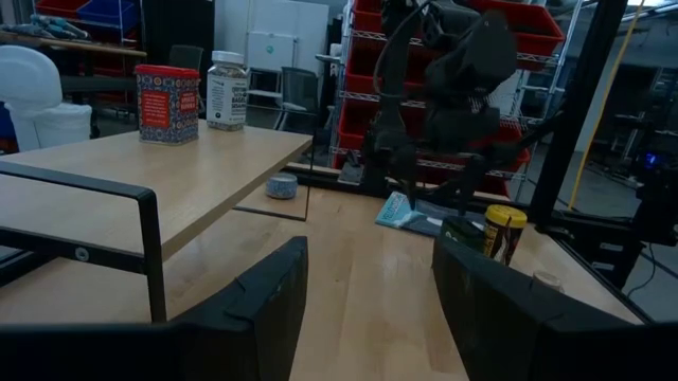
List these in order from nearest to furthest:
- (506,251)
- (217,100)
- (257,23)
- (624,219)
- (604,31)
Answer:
(506,251) < (217,100) < (604,31) < (624,219) < (257,23)

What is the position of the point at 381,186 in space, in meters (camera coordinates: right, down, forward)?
(0.088, -0.016, 0.752)

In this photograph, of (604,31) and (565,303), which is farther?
(604,31)

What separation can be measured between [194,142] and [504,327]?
1.323 ft

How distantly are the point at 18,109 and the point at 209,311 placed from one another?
295.2cm

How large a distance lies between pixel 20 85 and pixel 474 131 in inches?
108.02

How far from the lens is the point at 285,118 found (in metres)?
3.254

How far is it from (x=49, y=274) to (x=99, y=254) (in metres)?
0.278

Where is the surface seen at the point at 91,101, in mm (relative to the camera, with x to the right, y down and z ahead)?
(-2520, -938, 3424)

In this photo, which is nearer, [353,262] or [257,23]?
[353,262]

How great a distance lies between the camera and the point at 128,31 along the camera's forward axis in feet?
11.292

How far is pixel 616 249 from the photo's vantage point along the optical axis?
73.3cm

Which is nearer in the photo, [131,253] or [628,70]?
[131,253]

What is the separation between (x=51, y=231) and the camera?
0.582 feet

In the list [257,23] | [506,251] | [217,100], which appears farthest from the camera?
[257,23]

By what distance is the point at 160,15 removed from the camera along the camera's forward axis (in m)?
3.373

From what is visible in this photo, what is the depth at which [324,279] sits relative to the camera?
0.422 metres

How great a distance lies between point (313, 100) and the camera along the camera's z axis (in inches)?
126.82

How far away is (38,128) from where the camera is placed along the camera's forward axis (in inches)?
87.68

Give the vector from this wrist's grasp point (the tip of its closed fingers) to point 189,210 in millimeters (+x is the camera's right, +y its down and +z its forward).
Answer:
(-112, -8, 118)

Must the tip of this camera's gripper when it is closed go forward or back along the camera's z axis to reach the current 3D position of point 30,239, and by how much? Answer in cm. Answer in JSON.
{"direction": "forward", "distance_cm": 6.3}

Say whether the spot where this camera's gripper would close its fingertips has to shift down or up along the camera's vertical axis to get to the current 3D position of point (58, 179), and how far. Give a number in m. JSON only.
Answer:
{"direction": "up", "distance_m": 0.026}

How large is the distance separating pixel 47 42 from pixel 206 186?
357.2cm

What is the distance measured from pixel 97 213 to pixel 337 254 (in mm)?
322

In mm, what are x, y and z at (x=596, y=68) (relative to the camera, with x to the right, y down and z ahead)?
(443, -218, 589)

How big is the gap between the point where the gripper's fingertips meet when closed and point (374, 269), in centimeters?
36.1

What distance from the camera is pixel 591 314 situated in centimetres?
6.0
